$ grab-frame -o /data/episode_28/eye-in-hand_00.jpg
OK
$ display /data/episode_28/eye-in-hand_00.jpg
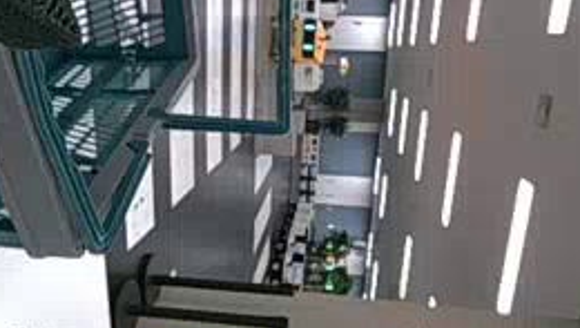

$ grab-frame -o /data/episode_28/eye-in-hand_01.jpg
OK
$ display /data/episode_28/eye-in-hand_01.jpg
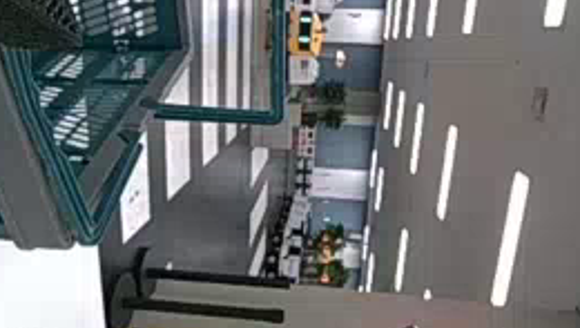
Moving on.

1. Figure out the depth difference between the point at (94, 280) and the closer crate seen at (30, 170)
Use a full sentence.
With the crate seen at (30, 170) set to zero depth, the point at (94, 280) sits at 0.38 metres.
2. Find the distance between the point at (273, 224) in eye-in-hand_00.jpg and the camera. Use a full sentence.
Seen from the camera, the point at (273, 224) in eye-in-hand_00.jpg lies at a depth of 9.31 metres.
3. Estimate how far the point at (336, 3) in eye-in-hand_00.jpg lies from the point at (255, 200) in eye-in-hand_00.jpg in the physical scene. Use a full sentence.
Measured point to point, the point at (255, 200) in eye-in-hand_00.jpg and the point at (336, 3) in eye-in-hand_00.jpg are 4.48 metres apart.
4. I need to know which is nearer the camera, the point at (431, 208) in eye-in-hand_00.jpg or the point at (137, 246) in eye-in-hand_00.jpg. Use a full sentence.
Comparing how far the point at (431, 208) in eye-in-hand_00.jpg and the point at (137, 246) in eye-in-hand_00.jpg are from the camera, the nearer is the point at (137, 246) in eye-in-hand_00.jpg.
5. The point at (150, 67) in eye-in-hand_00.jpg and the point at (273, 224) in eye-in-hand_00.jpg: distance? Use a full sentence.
The direct distance between the point at (150, 67) in eye-in-hand_00.jpg and the point at (273, 224) in eye-in-hand_00.jpg works out to 8.88 metres.
